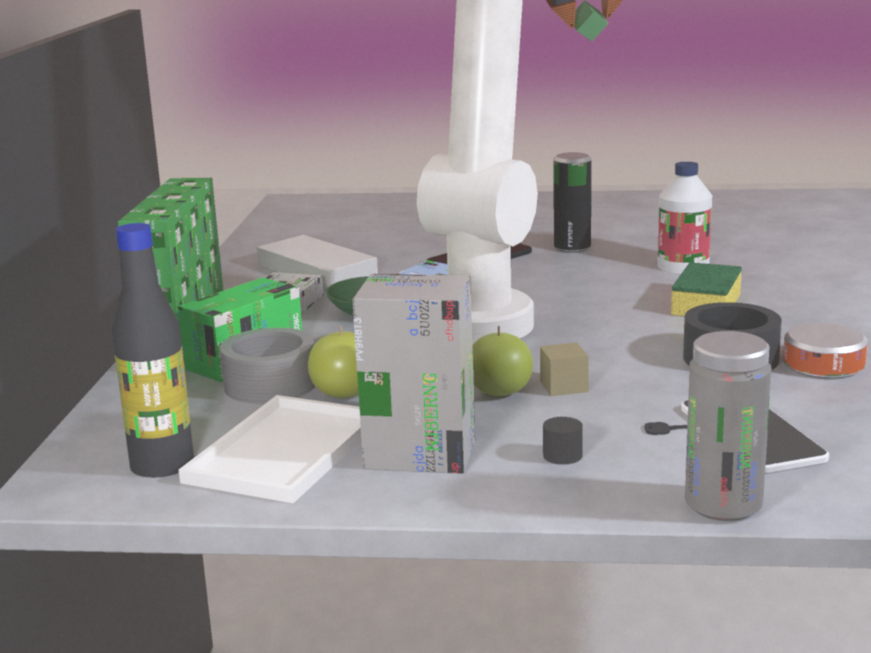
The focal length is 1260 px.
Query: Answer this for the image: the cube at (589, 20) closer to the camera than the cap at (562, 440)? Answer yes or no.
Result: No
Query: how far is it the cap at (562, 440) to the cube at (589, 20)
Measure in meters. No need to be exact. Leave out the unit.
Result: 0.66
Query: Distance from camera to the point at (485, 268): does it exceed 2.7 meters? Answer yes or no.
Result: No
